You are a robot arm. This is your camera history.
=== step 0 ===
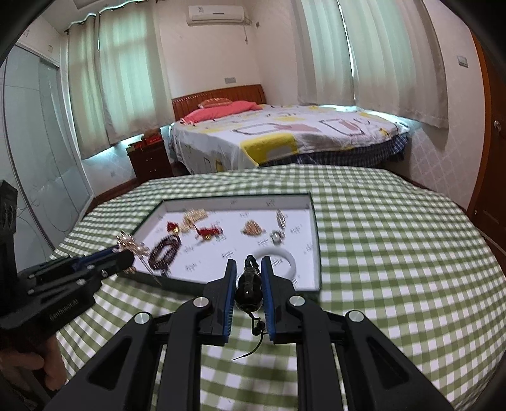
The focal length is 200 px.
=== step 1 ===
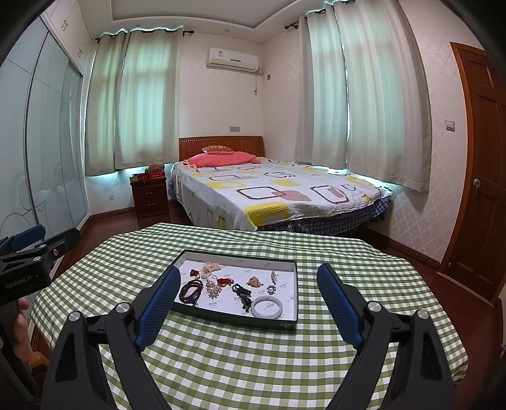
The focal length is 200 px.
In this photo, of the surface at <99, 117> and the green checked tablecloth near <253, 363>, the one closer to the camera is the green checked tablecloth near <253, 363>.
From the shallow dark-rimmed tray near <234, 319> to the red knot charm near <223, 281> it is 137 mm.
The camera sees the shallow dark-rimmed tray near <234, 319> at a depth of 339 mm.
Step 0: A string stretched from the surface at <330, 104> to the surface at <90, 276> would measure 2085 mm.
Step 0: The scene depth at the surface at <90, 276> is 105 mm.
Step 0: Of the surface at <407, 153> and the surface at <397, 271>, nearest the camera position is the surface at <397, 271>.
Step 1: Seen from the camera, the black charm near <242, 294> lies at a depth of 436 mm.
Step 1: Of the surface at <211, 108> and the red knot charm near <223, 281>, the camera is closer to the red knot charm near <223, 281>.
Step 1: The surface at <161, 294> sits 88 mm from the camera.
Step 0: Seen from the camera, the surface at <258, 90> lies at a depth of 2498 mm.
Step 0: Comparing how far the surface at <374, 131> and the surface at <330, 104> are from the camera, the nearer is the surface at <374, 131>.
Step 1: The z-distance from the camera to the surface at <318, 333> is 315 mm.
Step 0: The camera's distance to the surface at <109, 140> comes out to 1807 mm.
